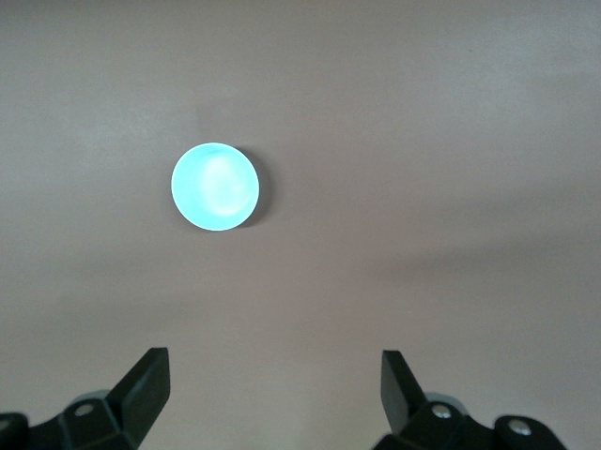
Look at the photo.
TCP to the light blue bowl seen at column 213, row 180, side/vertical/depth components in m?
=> Left: 0.116 meters, up: 0.084 meters, forward: 0.378 meters.
